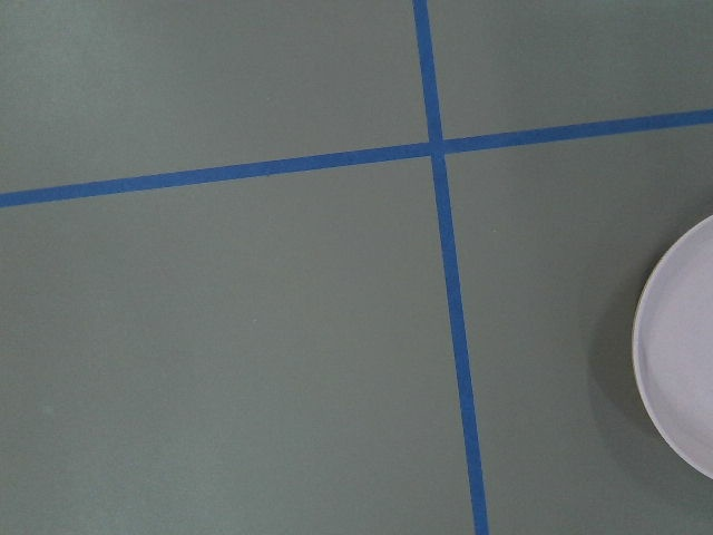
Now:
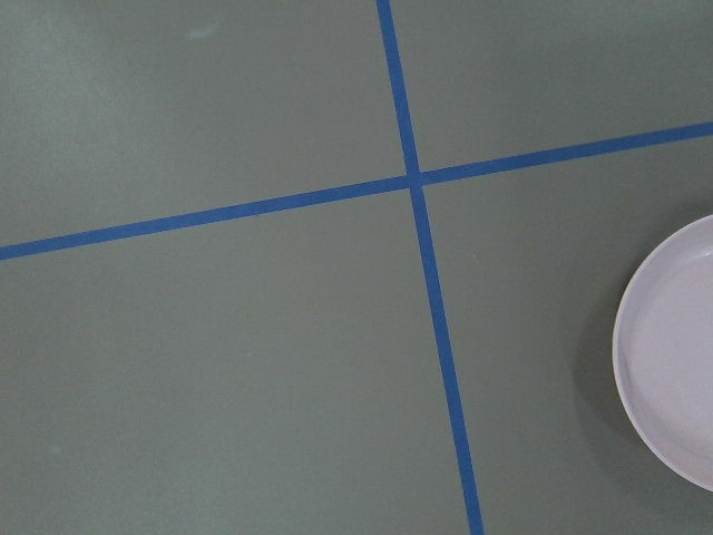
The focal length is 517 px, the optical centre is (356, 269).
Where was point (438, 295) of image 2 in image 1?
[454, 271]
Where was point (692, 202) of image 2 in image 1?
out of view
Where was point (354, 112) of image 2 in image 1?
[378, 71]
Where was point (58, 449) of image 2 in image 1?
[49, 408]
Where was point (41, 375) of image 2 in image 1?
[34, 330]
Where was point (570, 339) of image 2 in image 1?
[589, 323]
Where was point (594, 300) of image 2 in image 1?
[616, 284]
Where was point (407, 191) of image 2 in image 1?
[428, 158]
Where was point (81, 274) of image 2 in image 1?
[81, 227]
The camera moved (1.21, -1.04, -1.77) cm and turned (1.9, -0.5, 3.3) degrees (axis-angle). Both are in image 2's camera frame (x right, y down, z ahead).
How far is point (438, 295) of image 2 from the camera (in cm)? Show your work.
Match in image 1: (454, 271)
Lens distortion: small
With the camera's turn undone = (454, 271) rotated by (-1.9, 0.5, -3.3) degrees = (459, 282)
Parallax in x = 459 - 438 = 21 px
Pixels from centre = 459 - 356 = 103 px
Depth = (focal length * move right - pixels from centre * move ahead) / parallax = (517 * 1.21 - 103 * (-1.77)) / 21 = (625.57 - (-182.31)) / 21 = 807.88 / 21 = 38.5 cm
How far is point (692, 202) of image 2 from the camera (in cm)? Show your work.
Match in image 1: out of view, so can't triangulate
Estimated depth ~ 38.2 cm
